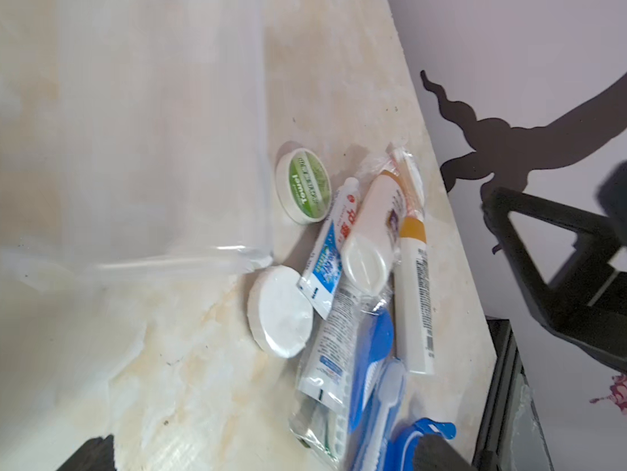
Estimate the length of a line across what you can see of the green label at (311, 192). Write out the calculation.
Real size: about 4.2 cm
Edge pixels: (301, 153), (318, 217)
Size in pixels = sqrt((318 - 301)^2 + (217 - 153)^2) = 66 px
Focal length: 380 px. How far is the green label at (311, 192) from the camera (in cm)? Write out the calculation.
Distance from the camera = focal length * real size / size in pixels = 380 * 4.2 / 66 = 24.2 cm
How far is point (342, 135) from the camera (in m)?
0.311
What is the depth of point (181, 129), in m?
0.188
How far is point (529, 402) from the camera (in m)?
0.571
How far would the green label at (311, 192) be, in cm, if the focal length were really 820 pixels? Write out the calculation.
Distance from the camera = focal length * real size / size in pixels = 820 * 4.2 / 66 = 52.2 cm
